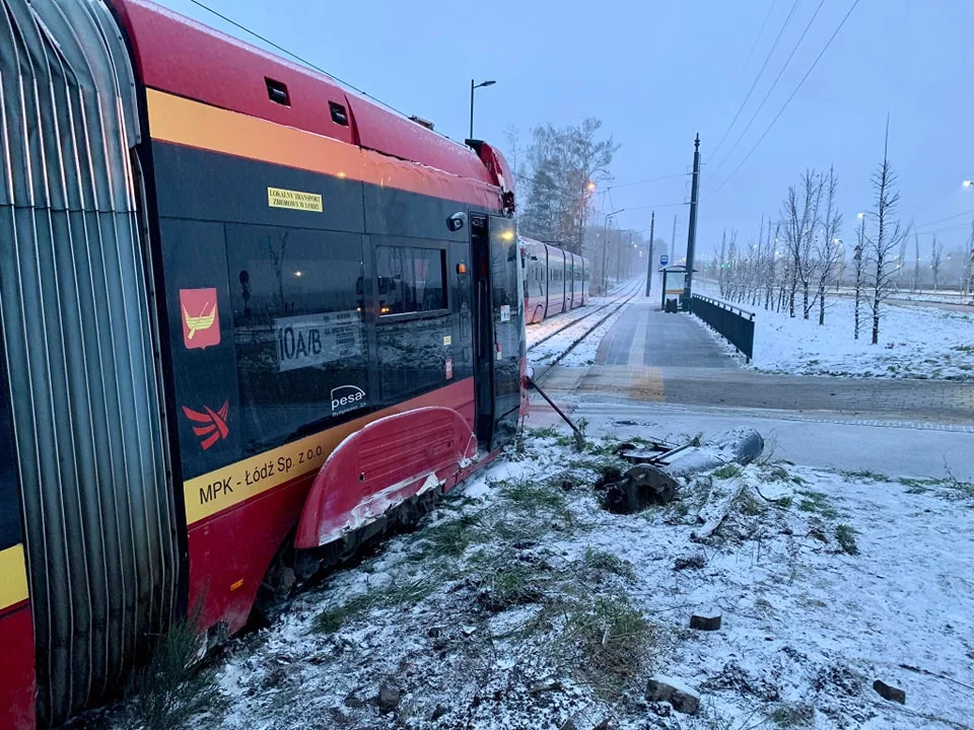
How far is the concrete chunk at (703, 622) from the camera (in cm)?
359.6
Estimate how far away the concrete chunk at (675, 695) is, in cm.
299.8
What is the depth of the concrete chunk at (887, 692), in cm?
302.7
